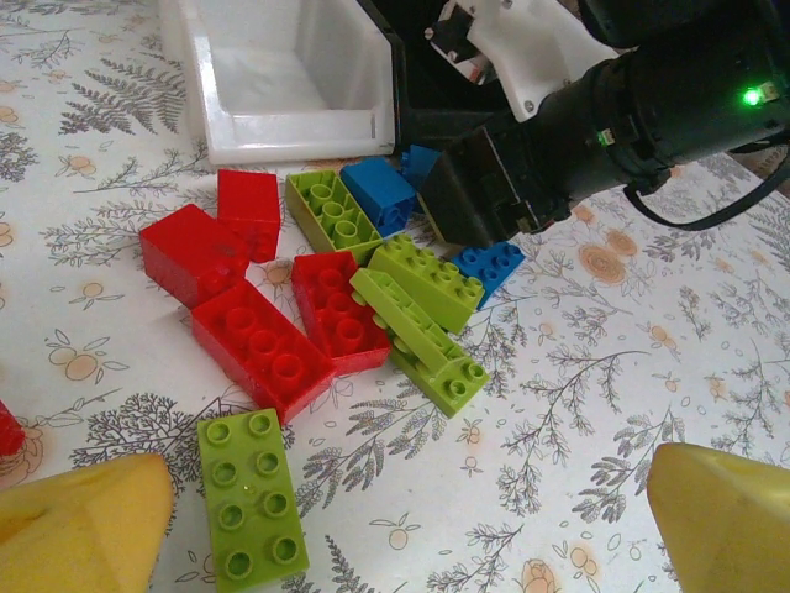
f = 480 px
I need the length of the red plastic lego brick at (259, 349).
[A] 4 cm [B] 7 cm
-> B
How much is the width of the blue lego at (377, 185)?
[A] 5 cm [B] 10 cm
-> A
Kindly provide the distance between the small blue brick at (495, 264) and the lime green lego at (259, 549).
[A] 20 cm [B] 39 cm [C] 77 cm [D] 10 cm
-> A
For a two-finger grasp, how wide is the red plastic lego brick at (259, 349)? Roughly is fine.
-> 4 cm
hey which is further back, the small blue brick at (495, 264) or the lime green lego at (259, 549)
[A] the lime green lego [B] the small blue brick
-> B
Quick one: the blue lego at (377, 185) or the red plastic lego brick at (259, 349), which is farther out from the camera?
[A] the blue lego [B] the red plastic lego brick
-> A
